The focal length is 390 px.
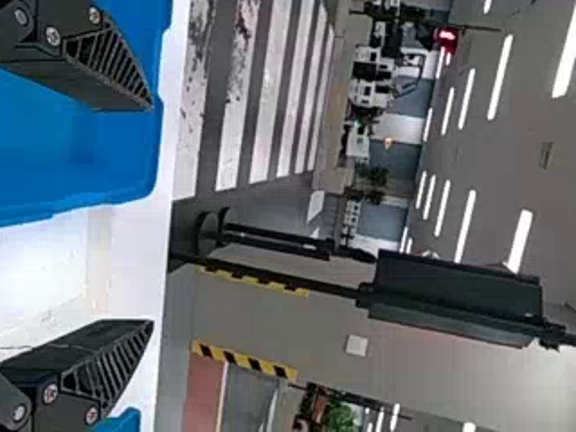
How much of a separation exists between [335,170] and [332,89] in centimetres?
151.7

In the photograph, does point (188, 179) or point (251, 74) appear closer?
point (188, 179)

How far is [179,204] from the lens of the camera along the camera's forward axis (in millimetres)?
2309

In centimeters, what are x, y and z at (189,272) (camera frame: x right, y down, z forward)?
(-65.6, 38.1, 262.0)

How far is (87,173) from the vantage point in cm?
43.6

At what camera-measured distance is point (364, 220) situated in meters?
13.640

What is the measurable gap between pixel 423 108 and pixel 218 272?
37.399 ft

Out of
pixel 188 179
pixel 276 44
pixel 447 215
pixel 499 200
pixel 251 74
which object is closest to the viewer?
pixel 188 179

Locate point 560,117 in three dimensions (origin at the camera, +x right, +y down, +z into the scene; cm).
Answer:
(264.4, -95.3, 370.9)

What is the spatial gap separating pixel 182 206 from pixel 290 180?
2.822m

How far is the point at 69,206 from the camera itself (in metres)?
0.362

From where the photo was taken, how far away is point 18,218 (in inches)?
12.15

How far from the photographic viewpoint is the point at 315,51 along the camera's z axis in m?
5.154

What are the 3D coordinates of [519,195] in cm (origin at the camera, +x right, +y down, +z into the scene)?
(264.0, -23.7, 438.9)

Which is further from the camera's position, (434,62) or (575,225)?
(434,62)

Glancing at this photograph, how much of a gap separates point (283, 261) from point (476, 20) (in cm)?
788.2

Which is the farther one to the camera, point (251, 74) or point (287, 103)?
point (287, 103)

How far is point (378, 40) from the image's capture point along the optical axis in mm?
8755

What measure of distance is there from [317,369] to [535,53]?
15.271 ft

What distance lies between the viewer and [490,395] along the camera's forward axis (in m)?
2.400

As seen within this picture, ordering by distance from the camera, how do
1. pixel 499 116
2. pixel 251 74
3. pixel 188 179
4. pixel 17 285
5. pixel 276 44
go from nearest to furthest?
pixel 17 285 < pixel 188 179 < pixel 251 74 < pixel 276 44 < pixel 499 116

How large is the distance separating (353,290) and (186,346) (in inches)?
61.54

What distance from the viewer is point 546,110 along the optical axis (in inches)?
160.80
